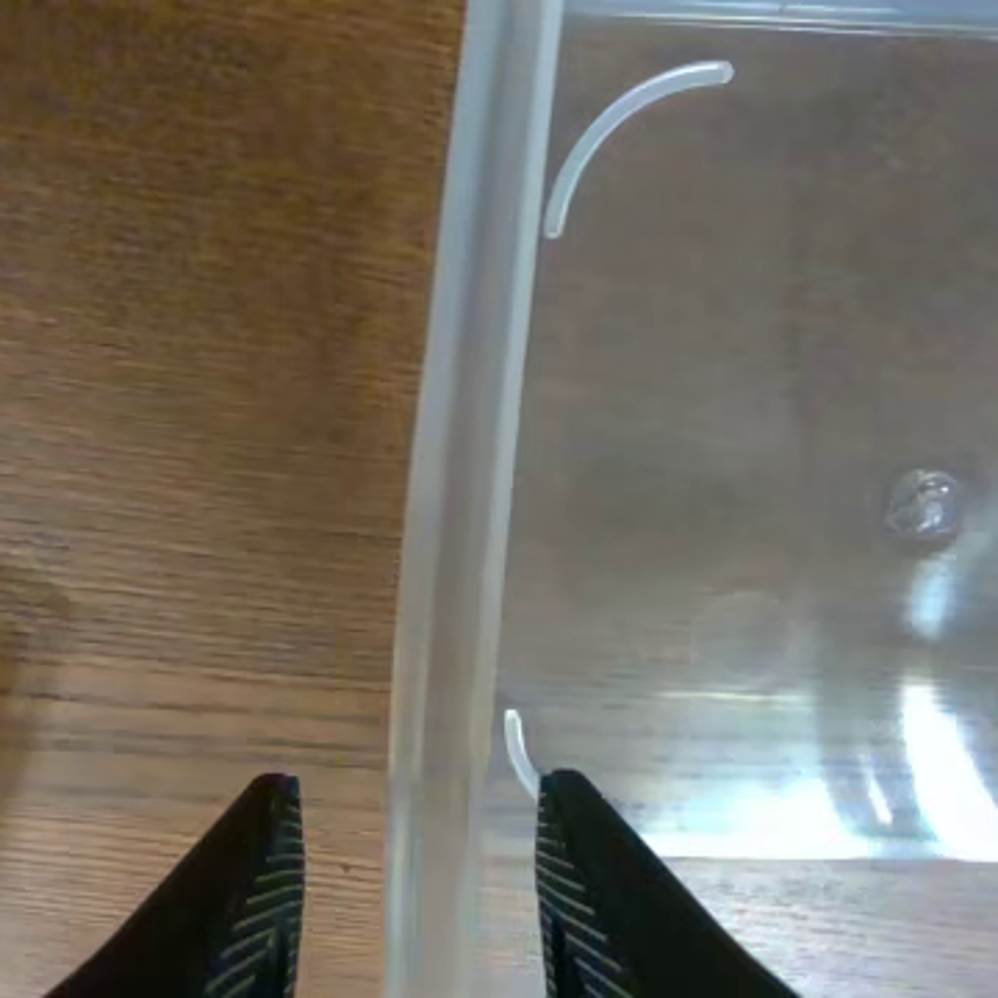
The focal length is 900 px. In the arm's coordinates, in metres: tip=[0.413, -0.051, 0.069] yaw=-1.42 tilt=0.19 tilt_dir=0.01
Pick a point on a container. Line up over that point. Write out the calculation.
Container: at (858, 578)
Where the gripper would land: (410, 569)
Gap right in the image ~ 0.086 m
Gap up in the image ~ -0.002 m
Image right, in the arm's axes = (cos(yaw), sin(yaw)) = (cos(-1.42), sin(-1.42)) = (0.150, -0.989)
Image up, in the arm's axes = (-sin(yaw), cos(yaw)) = (0.989, 0.150)
Move = gap right * image right + gap up * image up = 0.086 * (0.150, -0.989) + (-0.002) * (0.989, 0.150) = (0.011, -0.085) m
Target = tip + move = (0.413, -0.051) + (0.011, -0.085) = (0.424, -0.136) m
Length of the move = sqrt(0.011**2 + (-0.085)**2) = 0.086 m
Lined up before the move (within 0.02 m)? 0.086 >= 0.02, so no
